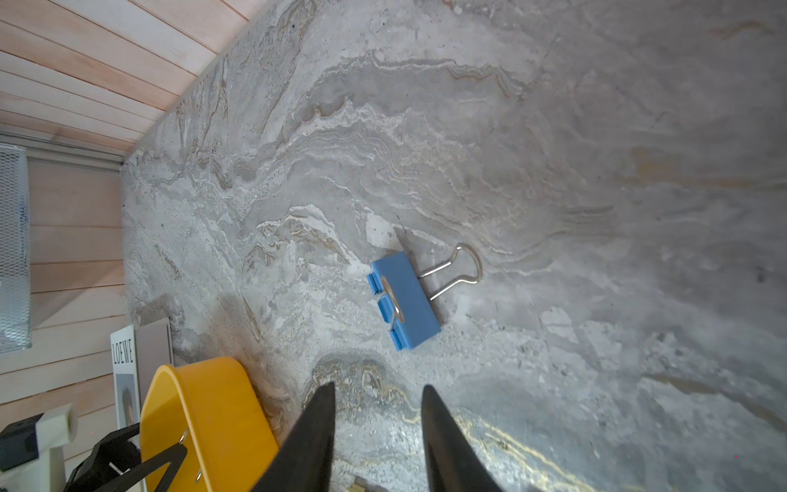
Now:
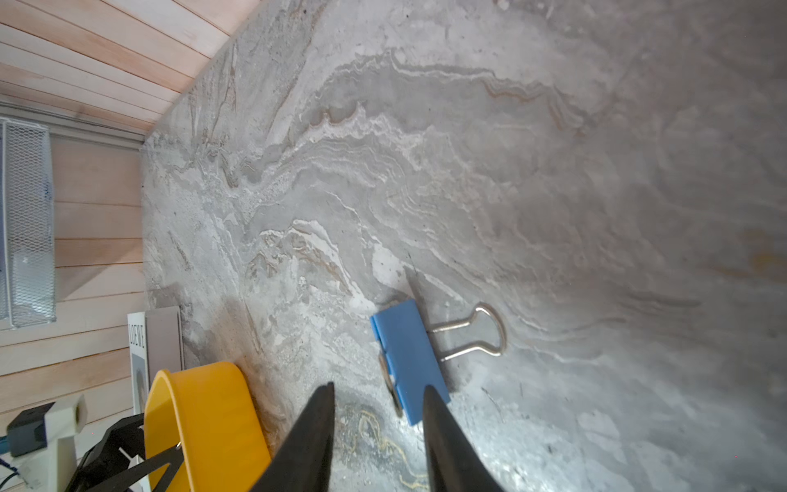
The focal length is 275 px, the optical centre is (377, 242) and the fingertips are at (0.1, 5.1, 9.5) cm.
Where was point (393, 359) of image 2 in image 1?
[392, 297]
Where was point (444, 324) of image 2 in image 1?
[431, 268]
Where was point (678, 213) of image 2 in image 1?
[591, 145]
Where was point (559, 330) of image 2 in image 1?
[520, 250]
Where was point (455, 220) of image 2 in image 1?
[433, 180]
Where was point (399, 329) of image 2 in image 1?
[394, 274]
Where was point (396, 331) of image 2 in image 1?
[392, 275]
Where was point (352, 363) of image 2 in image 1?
[353, 324]
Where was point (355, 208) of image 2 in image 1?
[348, 186]
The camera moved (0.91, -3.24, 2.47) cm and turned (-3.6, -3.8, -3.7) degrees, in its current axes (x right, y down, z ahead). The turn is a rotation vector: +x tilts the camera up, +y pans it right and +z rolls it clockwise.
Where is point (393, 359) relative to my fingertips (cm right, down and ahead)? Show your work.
In image 1: (392, 297)
Lens distortion: small
Corrected for the turn = (392, 297) rotated by (3.6, 3.8, 3.7) degrees = (407, 281)
Shift in y = 281 - 359 = -78 px
Pixels from centre = 281 - 242 = 39 px
Depth = (focal length × move down - pixels from centre × move ahead) / shift = (275 × (-3.24) - 39 × 2.47) / (-78) = (-891 - 96.33) / (-78) = -987.33 / (-78) = 12.7 cm
Right of the camera ≈ 0.7 cm
Down from the camera ≈ 5.0 cm
Offset = (right, down, depth) - fingertips = (0.7, 5.0, 12.7) - (0.1, 5.1, 9.5) = (0.6, -0.1, 3.2) cm
Between the fingers? no
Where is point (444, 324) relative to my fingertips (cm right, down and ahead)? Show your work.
In image 1: (431, 268)
Lens distortion: small
Corrected for the turn = (431, 268) rotated by (3.6, 3.8, 3.7) degrees = (449, 255)
Shift in y = 255 - 324 = -69 px
Pixels from centre = 255 - 242 = 13 px
Depth = (focal length × move down - pixels from centre × move ahead) / shift = (275 × (-3.24) - 13 × 2.47) / (-69) = (-891 - 32.11) / (-69) = -923.11 / (-69) = 13.4 cm
Right of the camera ≈ 3.3 cm
Down from the camera ≈ 3.7 cm
Offset = (right, down, depth) - fingertips = (3.3, 3.7, 13.4) - (0.1, 5.1, 9.5) = (3.2, -1.4, 3.9) cm
Between the fingers? no
